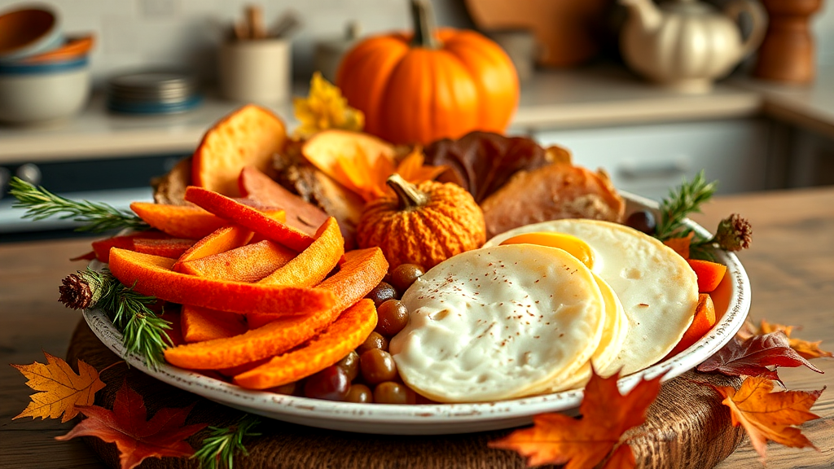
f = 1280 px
<question>So how far is the white ceramic platter seen at 439,414 from the rosemary sprig seen at 72,208? A rough figure will do.</question>
<answer>0.33 m</answer>
<question>The small decorative pumpkin seen at 421,222 — how long is it? A rough figure will do.</question>
<answer>0.08 m</answer>
<question>How long do you think the sweet potato wedge seen at 213,290 is? A rough figure will do.</question>
<answer>0.13 m</answer>
